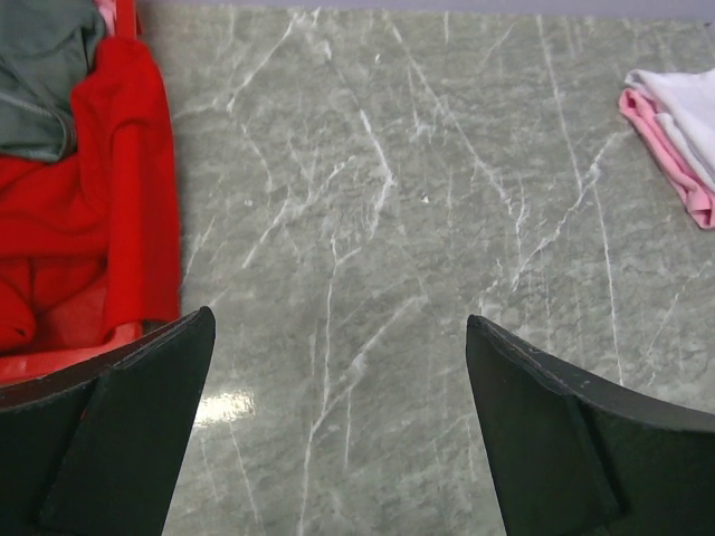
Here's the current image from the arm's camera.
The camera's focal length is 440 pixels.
Distance from the fingertips to the grey garment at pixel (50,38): 0.36 meters.
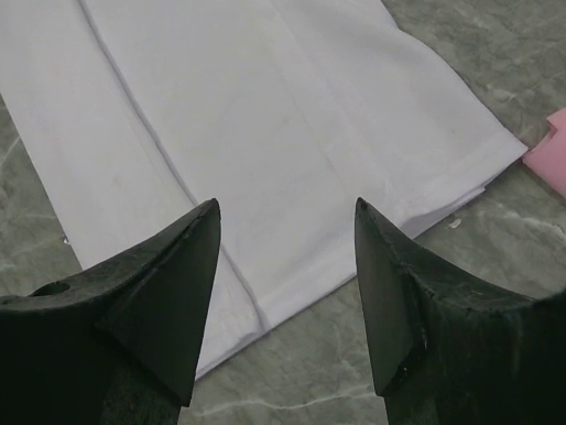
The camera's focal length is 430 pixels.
Distance from the fingertips to the white cloth at pixel (187,50): 0.20 meters.
